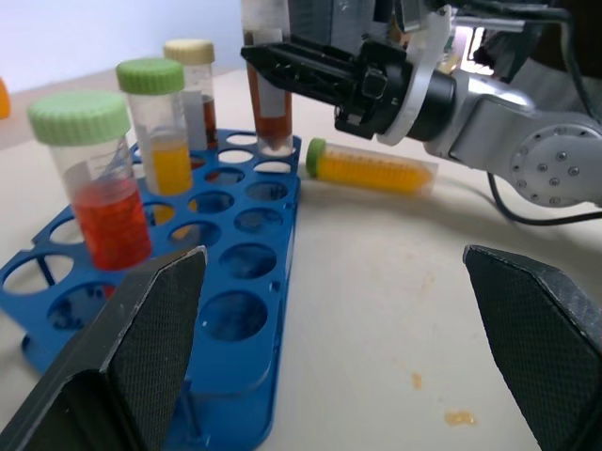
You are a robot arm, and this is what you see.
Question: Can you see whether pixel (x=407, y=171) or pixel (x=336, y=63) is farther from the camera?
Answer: Pixel (x=407, y=171).

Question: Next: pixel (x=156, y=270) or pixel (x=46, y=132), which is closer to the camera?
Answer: Pixel (x=156, y=270).

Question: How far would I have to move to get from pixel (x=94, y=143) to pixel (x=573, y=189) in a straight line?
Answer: About 283 mm.

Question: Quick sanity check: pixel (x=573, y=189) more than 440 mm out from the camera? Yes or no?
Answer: No.

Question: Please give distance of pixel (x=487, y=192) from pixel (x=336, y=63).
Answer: About 198 mm.

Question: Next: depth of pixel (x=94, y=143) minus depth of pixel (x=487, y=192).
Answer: About -204 mm.

